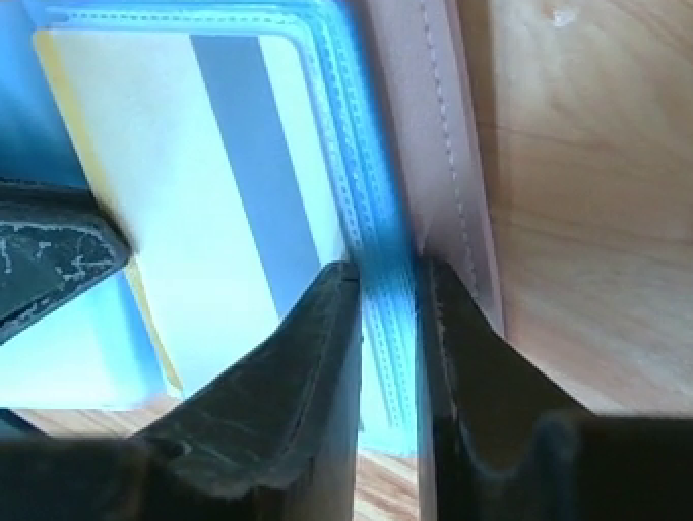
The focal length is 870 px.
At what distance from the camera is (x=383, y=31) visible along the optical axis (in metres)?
0.13

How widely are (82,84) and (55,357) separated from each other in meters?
0.07

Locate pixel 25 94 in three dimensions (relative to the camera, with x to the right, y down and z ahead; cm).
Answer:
(-6.0, -3.1, 16.3)

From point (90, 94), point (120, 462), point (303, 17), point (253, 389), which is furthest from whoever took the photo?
point (90, 94)

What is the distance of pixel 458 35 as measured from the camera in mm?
124

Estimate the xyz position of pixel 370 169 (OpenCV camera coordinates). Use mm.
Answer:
(4, -15, 138)

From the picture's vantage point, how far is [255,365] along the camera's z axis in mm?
99

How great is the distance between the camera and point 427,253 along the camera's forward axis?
0.15m

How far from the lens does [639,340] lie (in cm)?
14.0

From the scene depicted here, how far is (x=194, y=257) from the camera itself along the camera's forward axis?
0.552 feet

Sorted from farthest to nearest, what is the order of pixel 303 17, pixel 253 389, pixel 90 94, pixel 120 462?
pixel 90 94 → pixel 303 17 → pixel 253 389 → pixel 120 462

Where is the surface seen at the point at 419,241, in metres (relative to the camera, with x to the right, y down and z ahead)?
(0.012, -0.003, 0.146)

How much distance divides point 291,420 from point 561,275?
7.1 cm

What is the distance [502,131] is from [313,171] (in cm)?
3.2

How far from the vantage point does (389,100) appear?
0.13 metres

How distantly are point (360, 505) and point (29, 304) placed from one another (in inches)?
3.38

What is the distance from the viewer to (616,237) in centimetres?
13.1

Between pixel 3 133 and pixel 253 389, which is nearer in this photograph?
pixel 253 389

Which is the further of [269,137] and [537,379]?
[269,137]

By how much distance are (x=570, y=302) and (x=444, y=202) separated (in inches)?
1.05

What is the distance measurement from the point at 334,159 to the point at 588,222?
4.1 cm

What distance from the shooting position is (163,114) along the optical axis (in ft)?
0.49
